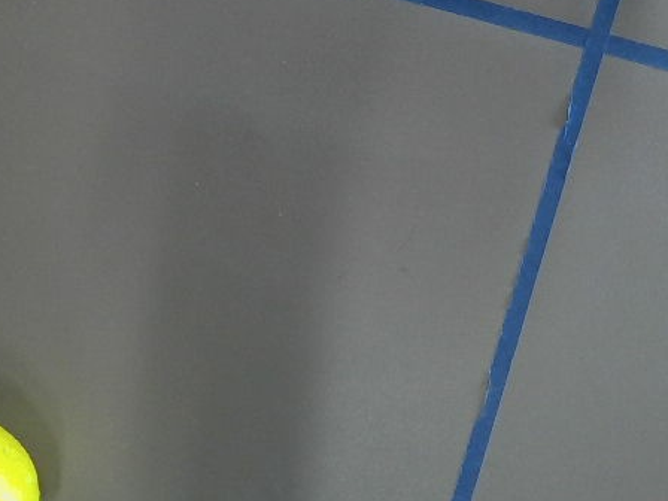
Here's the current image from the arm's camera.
### Compute the depth of point 32,316 in camera coordinates. No need to be exact. Answer in a sentence.
It's 378 mm away.

### I want to know how far point 309,33 is from the camera. No need to be exact. Answer in a sentence.
That's 351 mm.

### What distance separates point 167,26 from the camera? No need to be exact. Tell me briefly.
Maybe 356 mm.

### How far back from the lens is point 310,203? No need to be exact. Answer in a sentence.
That's 361 mm.

### Can you tell how far point 553,263 is from the camera? No need to be exact. Answer in a sentence.
The camera is 355 mm from point 553,263.

